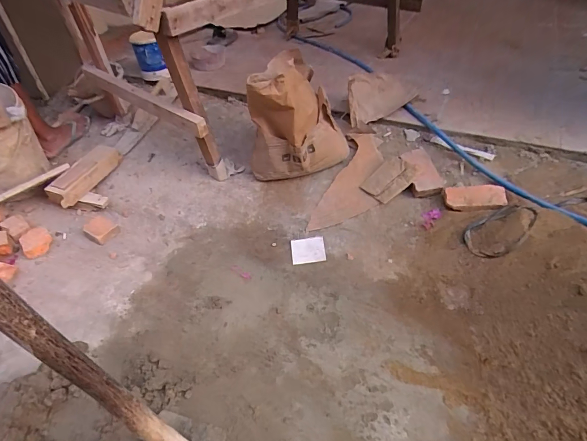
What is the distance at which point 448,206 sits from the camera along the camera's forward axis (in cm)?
109.0

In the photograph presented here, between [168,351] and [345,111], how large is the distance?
106.1 centimetres

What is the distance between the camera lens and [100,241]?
1174 millimetres

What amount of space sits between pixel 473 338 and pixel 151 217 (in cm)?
108.0

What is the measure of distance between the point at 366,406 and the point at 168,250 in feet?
2.477

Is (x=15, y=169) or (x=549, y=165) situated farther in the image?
(x=15, y=169)

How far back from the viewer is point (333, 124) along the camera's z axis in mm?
1195

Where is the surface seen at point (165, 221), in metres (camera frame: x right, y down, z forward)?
(-0.467, 0.003, 1.254)

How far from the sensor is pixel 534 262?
92.0 cm

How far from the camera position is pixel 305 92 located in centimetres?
108.1

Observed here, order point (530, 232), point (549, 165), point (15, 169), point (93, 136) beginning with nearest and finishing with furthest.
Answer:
point (530, 232) → point (549, 165) → point (15, 169) → point (93, 136)

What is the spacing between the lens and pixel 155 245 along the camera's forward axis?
118.3 centimetres

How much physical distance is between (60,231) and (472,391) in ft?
4.503

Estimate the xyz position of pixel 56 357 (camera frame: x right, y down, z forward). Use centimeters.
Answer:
(-27.3, 15.8, 38.6)

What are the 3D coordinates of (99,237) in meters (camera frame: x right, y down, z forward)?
(-0.669, 0.057, 1.176)

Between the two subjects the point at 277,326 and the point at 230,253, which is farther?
the point at 230,253

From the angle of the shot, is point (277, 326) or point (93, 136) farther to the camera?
point (93, 136)

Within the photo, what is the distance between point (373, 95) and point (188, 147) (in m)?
0.753

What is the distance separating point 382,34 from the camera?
5.245 ft

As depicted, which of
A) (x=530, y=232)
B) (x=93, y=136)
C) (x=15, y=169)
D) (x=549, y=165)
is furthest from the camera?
(x=93, y=136)

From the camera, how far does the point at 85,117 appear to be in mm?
1576

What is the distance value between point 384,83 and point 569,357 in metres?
1.002

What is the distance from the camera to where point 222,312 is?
3.267 ft
